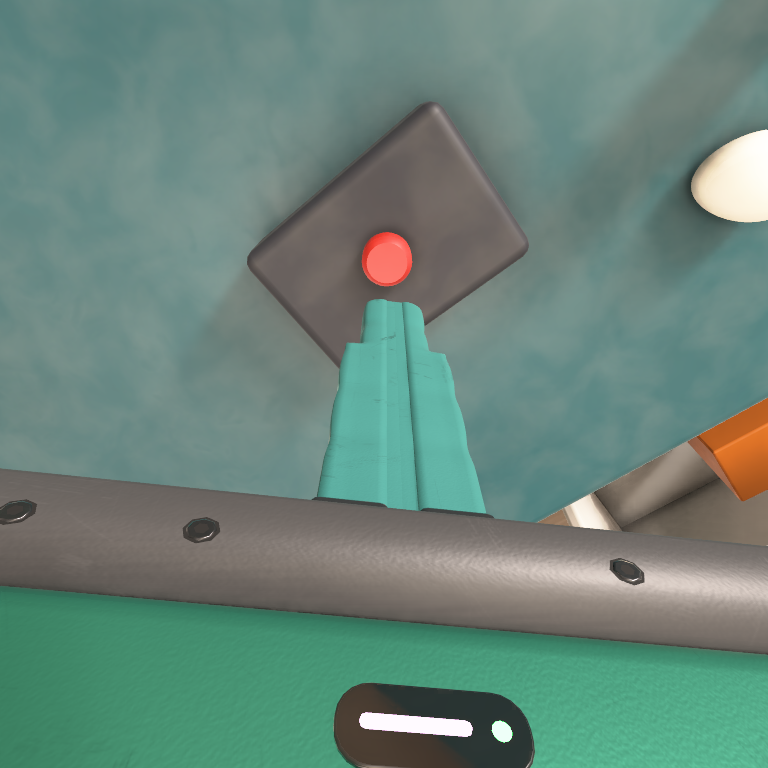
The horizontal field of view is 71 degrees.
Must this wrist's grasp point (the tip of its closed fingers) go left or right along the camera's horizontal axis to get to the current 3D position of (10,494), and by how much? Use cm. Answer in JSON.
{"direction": "left", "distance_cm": 5.3}

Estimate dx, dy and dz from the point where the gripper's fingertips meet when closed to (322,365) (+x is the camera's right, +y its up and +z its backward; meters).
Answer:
(-0.048, -0.007, -0.186)

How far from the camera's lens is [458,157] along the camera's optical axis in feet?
0.926

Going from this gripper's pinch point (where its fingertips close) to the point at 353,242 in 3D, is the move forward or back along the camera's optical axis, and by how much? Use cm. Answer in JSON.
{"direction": "forward", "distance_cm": 9.5}

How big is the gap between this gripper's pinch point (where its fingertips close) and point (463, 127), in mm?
181

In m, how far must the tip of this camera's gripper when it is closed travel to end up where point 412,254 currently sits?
0.113

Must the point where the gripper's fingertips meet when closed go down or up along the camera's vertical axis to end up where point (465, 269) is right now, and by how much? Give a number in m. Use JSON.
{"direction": "up", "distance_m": 0.046}

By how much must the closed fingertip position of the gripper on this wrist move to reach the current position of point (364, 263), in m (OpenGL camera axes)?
(-0.013, 0.046, -0.088)

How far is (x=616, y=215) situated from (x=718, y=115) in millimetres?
76

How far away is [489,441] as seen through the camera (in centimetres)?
42.4

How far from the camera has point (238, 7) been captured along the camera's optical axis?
11.56 inches

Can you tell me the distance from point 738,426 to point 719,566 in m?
0.630

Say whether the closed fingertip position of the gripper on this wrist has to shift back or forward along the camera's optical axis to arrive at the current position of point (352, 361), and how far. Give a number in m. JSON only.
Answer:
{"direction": "back", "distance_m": 0.059}

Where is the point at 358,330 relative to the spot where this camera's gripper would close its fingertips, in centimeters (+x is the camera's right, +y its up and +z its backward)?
(-1.8, 1.2, -12.0)

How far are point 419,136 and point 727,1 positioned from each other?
18.8 centimetres

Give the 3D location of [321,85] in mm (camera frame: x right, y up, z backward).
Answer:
(-36, 174, -311)

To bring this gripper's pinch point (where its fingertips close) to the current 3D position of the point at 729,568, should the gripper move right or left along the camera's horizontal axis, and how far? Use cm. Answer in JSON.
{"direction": "right", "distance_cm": 4.8}

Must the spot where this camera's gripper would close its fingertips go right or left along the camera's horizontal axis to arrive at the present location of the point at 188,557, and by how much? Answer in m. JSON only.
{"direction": "left", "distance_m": 0.027}

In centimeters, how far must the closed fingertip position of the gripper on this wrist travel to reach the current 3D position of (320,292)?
12.1

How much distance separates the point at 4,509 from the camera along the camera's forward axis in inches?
2.74
